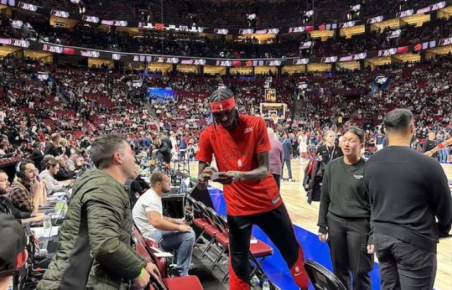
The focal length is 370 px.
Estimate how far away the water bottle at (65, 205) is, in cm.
556.2
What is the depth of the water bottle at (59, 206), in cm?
529.7
